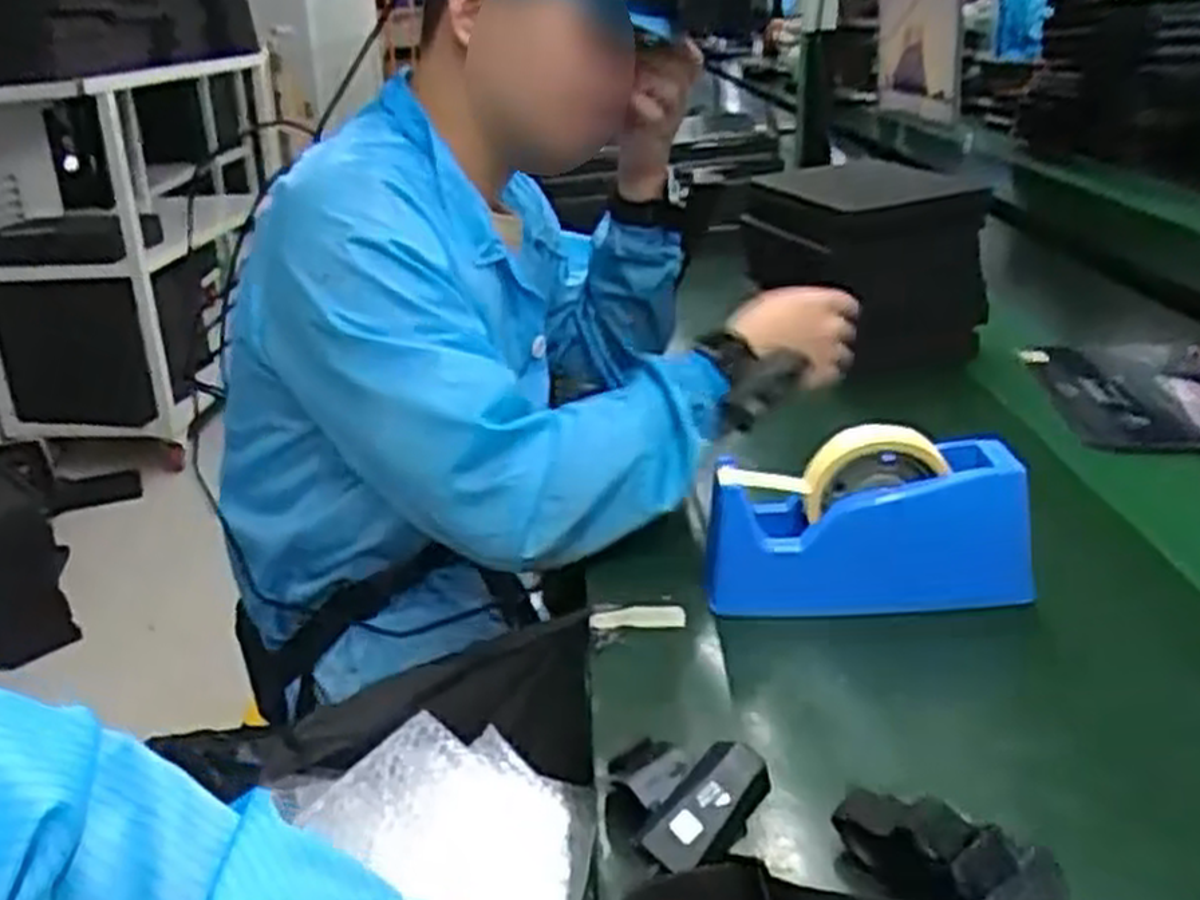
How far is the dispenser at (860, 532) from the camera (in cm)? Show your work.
Endpoints: (705, 534), (1031, 520)
Physical size: about 21.4 cm
Size in the image = sqrt((1031 - 705)^2 + (534 - 520)^2) = 326 px
Focal length: about 1060 px
Depth = focal length * physical size / size in the image = 1060 * 21.4 / 326 = 69.6 cm
